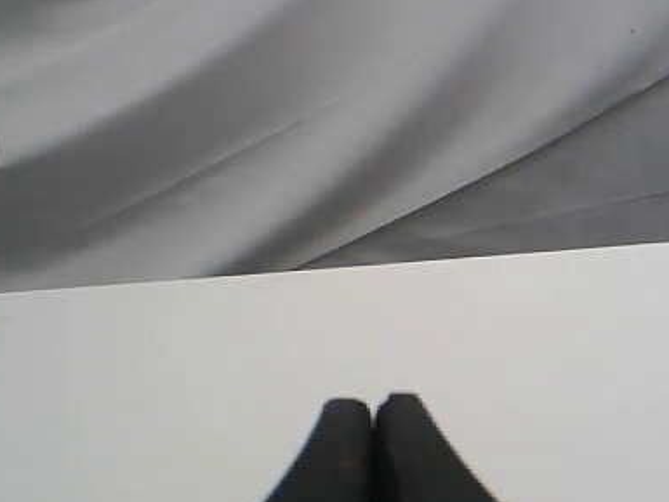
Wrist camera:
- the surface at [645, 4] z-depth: 1.052 meters
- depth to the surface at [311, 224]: 1.216 meters
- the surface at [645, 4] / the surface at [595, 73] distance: 0.100 meters
